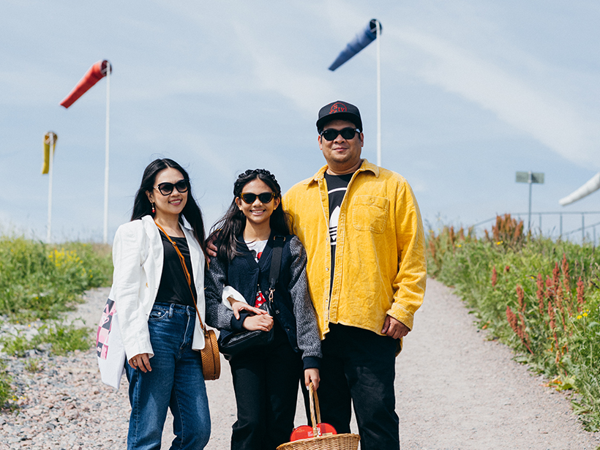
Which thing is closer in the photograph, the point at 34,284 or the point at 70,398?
the point at 70,398

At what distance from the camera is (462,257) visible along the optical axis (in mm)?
11655

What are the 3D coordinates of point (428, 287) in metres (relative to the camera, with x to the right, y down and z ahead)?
(2.61, 1.26, 12.19)

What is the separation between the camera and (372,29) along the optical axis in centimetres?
1791

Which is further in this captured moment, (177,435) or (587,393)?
(587,393)

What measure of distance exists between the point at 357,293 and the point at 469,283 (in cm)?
795

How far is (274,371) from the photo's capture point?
317 centimetres

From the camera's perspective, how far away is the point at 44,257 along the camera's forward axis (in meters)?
11.7

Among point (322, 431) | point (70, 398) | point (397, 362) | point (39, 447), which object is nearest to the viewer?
point (322, 431)

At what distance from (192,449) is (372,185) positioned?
1.75 metres

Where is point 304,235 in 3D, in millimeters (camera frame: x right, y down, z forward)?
(23, 58, 3407)

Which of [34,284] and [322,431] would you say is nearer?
[322,431]

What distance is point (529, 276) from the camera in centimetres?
831

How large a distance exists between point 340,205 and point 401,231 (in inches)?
14.5

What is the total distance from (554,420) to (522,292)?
219cm

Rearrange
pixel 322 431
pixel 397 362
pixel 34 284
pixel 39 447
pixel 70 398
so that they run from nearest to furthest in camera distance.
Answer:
pixel 322 431 → pixel 39 447 → pixel 70 398 → pixel 397 362 → pixel 34 284

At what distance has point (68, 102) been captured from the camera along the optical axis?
23260 millimetres

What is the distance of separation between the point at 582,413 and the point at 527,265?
134 inches

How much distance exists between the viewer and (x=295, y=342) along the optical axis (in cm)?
320

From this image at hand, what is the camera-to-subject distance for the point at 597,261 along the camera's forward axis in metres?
9.01

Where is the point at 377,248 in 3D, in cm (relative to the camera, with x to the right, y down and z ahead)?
(43, 13, 334)

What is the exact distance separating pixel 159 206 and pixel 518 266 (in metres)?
7.29

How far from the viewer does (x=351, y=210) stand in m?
3.34
